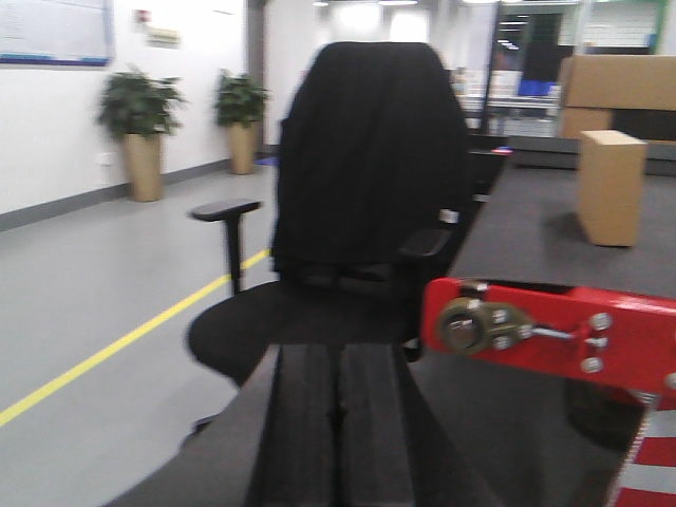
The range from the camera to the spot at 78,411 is 191.0 centimeters.
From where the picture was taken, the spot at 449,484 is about 7.0 centimeters away.
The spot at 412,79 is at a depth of 118.5 centimeters.
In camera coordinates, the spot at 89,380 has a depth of 210.1 centimeters.
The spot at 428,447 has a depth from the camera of 7.7 centimeters.
